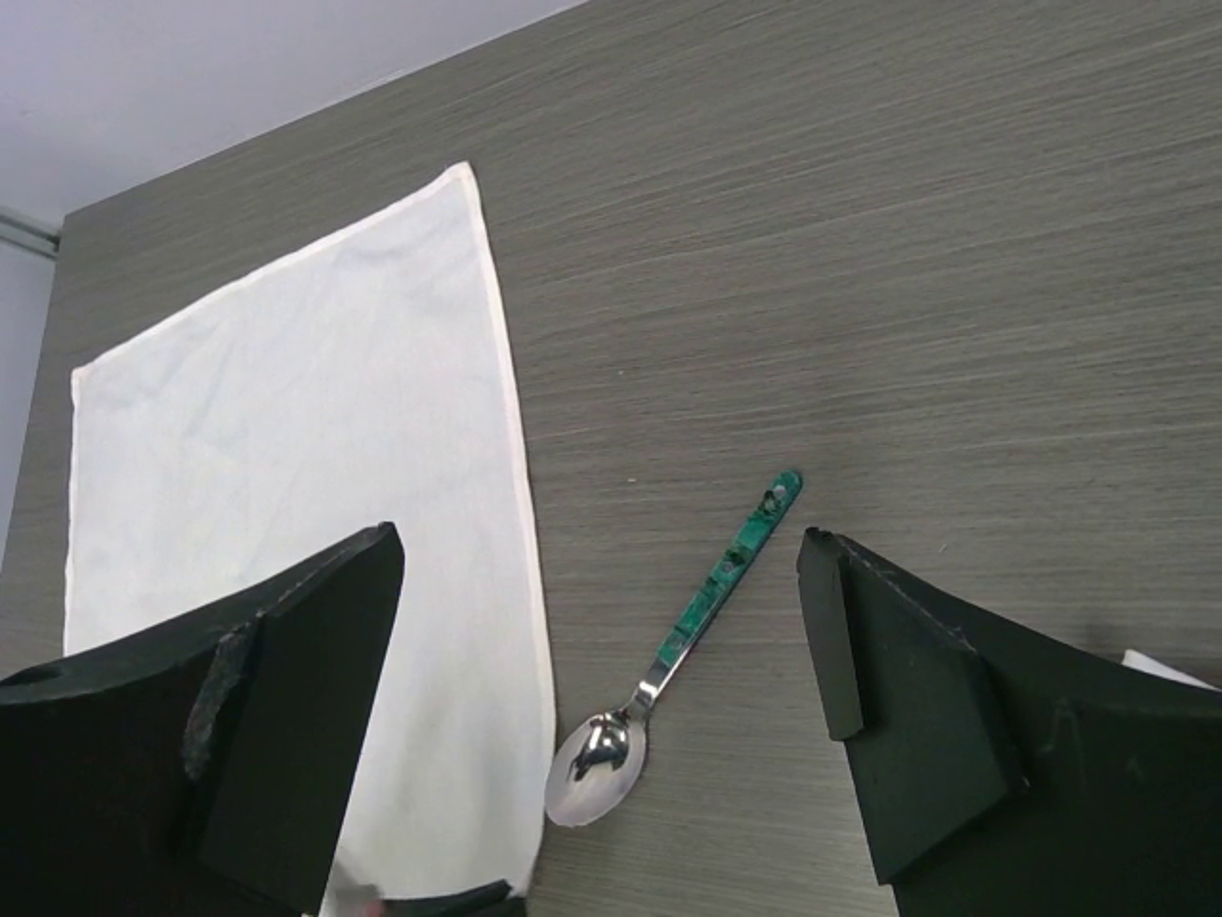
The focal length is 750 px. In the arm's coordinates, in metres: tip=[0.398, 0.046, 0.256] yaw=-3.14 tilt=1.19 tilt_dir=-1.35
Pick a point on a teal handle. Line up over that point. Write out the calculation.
Teal handle: at (778, 497)
Going straight down, the gripper lands at: (841, 612)
Gap right in the image ~ -0.025 m
Gap up in the image ~ 0.055 m
Image right, in the arm's axes = (cos(yaw), sin(yaw)) = (cos(-3.14), sin(-3.14)) = (-1.000, -0.002)
Image up, in the arm's axes = (-sin(yaw), cos(yaw)) = (0.002, -1.000)
Move = gap right * image right + gap up * image up = -0.025 * (-1.000, -0.002) + 0.055 * (0.002, -1.000) = (0.025, -0.055) m
Target = tip + move = (0.398, 0.046) + (0.025, -0.055) = (0.423, -0.009) m
Length of the move = sqrt(0.025**2 + (-0.055)**2) = 0.060 m
Lined up to begin with (within 0.02 m)? 0.060 >= 0.02, so no
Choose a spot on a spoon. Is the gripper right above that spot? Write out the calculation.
Spoon: at (600, 759)
Going straight down, the gripper lands at: (841, 612)
Gap right in the image ~ -0.117 m
Gap up in the image ~ -0.071 m
Image right, in the arm's axes = (cos(yaw), sin(yaw)) = (cos(-3.14), sin(-3.14)) = (-1.000, -0.002)
Image up, in the arm's axes = (-sin(yaw), cos(yaw)) = (0.002, -1.000)
Move = gap right * image right + gap up * image up = -0.117 * (-1.000, -0.002) + (-0.071) * (0.002, -1.000) = (0.117, 0.071) m
Target = tip + move = (0.398, 0.046) + (0.117, 0.071) = (0.515, 0.117) m
Length of the move = sqrt(0.117**2 + 0.071**2) = 0.137 m
Lined up (within 0.02 m)? 0.137 >= 0.02, so no
